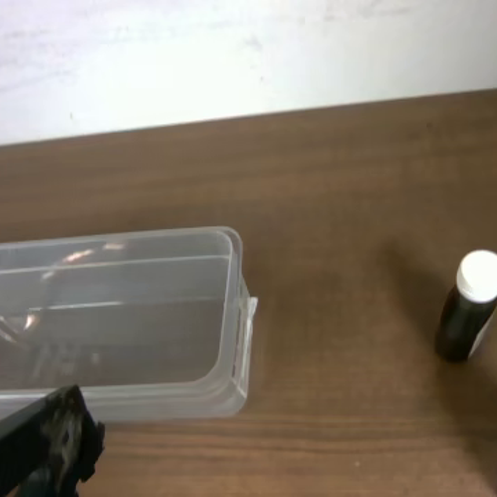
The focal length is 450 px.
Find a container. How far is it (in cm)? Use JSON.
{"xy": [113, 312], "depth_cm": 44.7}
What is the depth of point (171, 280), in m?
0.417
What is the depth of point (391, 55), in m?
0.538
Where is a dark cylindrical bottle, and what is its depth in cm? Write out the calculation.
Position in the image: (472, 298)
Endpoints: (448, 297), (490, 314)
Size in pixels = sqrt((490 - 448)^2 + (314 - 297)^2) = 45 px
Physical size ≈ 3.1 cm
Distance from the camera = focal length * physical size / size in pixels = 450 * 3.1 / 45 = 31.0 cm
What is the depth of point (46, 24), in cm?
50.7
